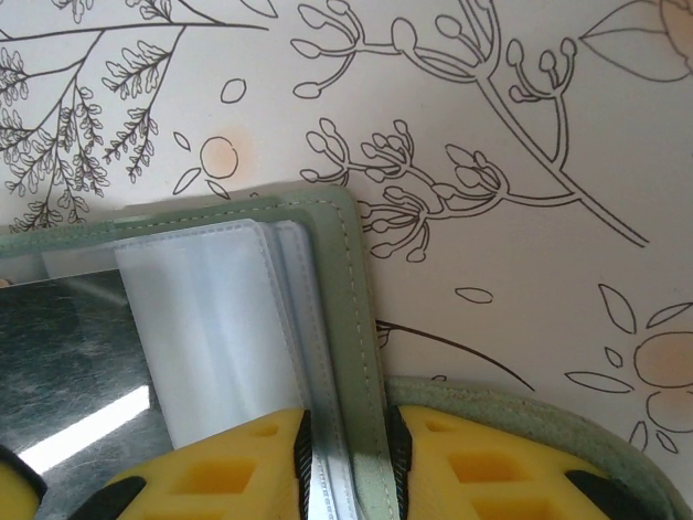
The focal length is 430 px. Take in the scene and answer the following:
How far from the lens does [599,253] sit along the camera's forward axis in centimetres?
7.3

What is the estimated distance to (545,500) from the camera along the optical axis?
0.057 m

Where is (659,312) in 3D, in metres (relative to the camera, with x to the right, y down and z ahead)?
(0.054, 0.009, 0.073)

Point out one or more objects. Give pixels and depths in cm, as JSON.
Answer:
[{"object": "card holder", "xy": [358, 293], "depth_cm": 8.6}]

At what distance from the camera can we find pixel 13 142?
107mm

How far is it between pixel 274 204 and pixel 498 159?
4.3 cm

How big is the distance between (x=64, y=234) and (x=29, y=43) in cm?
4.4

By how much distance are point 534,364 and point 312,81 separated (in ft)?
0.224

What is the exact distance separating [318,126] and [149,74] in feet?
0.130

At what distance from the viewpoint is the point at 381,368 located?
0.091 metres

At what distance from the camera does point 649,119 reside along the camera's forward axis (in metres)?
0.066

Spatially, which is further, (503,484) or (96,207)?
(96,207)

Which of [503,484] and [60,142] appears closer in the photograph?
[503,484]

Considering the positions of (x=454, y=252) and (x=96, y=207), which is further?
(x=96, y=207)

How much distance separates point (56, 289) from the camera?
0.106 meters

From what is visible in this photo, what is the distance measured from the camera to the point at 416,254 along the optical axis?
0.083 m

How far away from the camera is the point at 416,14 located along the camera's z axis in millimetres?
72

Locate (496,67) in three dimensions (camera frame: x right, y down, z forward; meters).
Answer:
(0.025, -0.032, 0.071)
